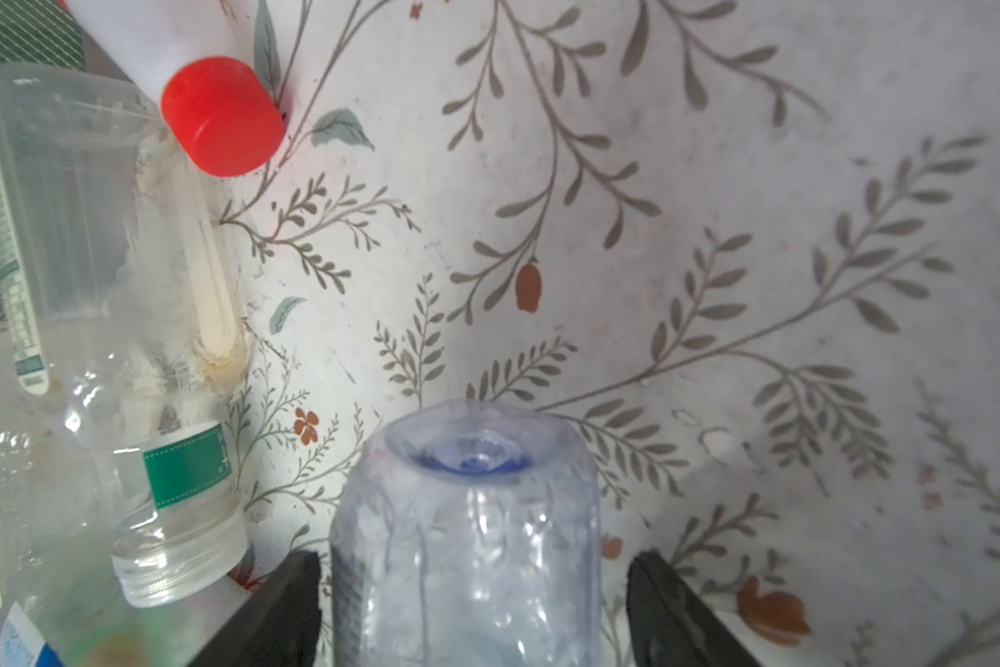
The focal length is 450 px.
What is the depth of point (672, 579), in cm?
8.3
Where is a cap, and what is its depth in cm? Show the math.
Position in the image: (221, 115)
Edge pixels: (181, 143), (264, 88)
Size in the image = √((264 − 181)² + (143 − 88)²) = 100 px
True size ≈ 2.9 cm
Distance from the camera = focal length × true size ÷ size in the image = 450 × 2.9 ÷ 100 = 13.1 cm
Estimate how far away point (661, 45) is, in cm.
8.9
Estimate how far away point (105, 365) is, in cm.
13.8
